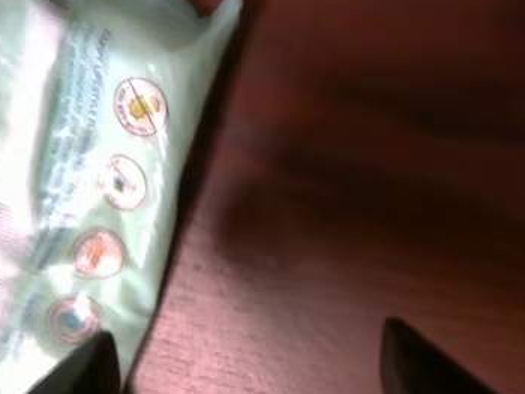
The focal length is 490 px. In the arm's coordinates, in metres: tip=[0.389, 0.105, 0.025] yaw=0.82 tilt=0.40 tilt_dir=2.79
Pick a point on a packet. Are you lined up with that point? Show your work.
Packet: pixel (3, 250)
Spot straight below the gripper: (257, 313)
Offset right in the picture ≈ -0.059 m
Offset up in the picture ≈ 0.018 m
Picture right, in the arm's axes = (cos(yaw), sin(yaw)) = (cos(0.82), sin(0.82)) = (0.682, 0.731)
Picture up, in the arm's axes = (-sin(yaw), cos(yaw)) = (-0.731, 0.682)
Move = offset right · picture right + offset up · picture up = -0.059 · (0.682, 0.731) + 0.018 · (-0.731, 0.682) = (-0.053, -0.031) m
New position = tip + move = (0.389, 0.105) + (-0.053, -0.031) = (0.336, 0.074) m
Distance to move = √((-0.053)² + (-0.031)²) = 0.061 m
Lined up (within 0.02 m)? 0.061 ≥ 0.02, so no
